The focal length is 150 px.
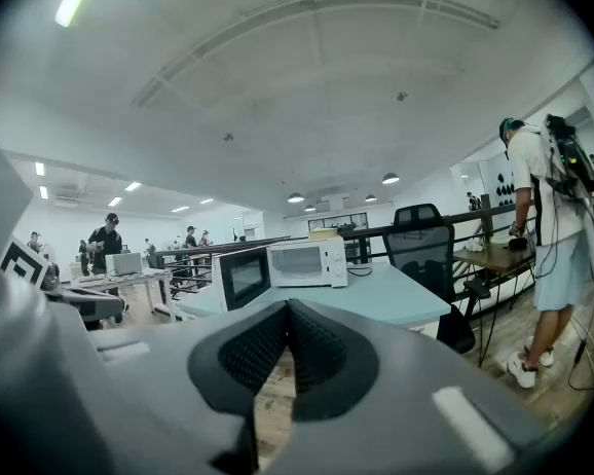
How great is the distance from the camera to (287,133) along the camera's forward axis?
3.030 m

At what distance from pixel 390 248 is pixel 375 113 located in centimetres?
299.8

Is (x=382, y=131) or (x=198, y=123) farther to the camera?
(x=382, y=131)

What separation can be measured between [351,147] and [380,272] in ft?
12.145

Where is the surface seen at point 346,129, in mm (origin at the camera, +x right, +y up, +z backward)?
(1150, 2422, -2984)

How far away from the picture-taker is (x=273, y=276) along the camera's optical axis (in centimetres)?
100.5

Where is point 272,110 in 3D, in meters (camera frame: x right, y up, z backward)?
(-0.438, 2.395, -2.402)

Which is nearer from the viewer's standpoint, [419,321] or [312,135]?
[419,321]

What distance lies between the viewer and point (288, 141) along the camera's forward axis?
3269 millimetres

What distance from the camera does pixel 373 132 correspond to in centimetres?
300.8

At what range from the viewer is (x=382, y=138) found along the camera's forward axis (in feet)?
10.361

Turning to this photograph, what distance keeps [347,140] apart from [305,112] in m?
1.325

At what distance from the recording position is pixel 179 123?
192.0 cm

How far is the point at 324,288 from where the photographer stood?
90.0cm

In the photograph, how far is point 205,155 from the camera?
2.784m

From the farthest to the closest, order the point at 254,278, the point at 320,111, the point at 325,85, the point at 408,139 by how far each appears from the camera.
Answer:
1. the point at 408,139
2. the point at 320,111
3. the point at 325,85
4. the point at 254,278

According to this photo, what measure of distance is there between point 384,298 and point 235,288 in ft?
2.262

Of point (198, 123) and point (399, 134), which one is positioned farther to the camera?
point (399, 134)

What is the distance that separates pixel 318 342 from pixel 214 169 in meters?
4.060

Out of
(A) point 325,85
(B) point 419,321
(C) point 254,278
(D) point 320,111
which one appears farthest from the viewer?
(D) point 320,111

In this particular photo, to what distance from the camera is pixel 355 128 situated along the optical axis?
293.1 cm

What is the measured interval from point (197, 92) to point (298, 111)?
6.064 feet

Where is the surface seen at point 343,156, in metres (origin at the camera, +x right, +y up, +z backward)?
(1.323, 2.230, -3.946)
